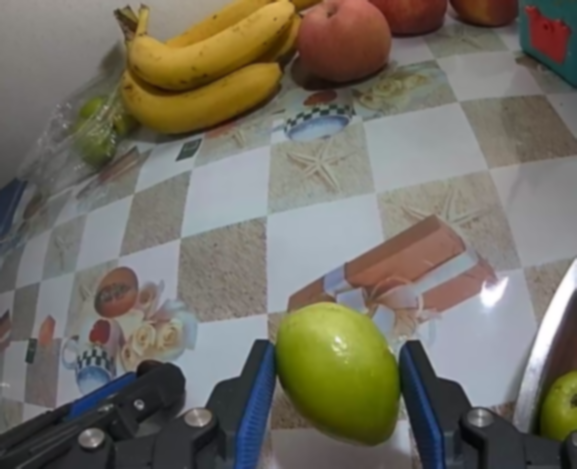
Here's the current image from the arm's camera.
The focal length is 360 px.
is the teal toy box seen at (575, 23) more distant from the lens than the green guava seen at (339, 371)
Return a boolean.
True
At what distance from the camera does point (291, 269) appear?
20.0 centimeters
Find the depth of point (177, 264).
23.8 centimeters
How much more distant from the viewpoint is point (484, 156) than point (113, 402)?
4.7 centimeters
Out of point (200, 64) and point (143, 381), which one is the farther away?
Point (200, 64)
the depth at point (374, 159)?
21.6 centimeters
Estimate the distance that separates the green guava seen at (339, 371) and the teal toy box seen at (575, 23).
24.8 centimeters
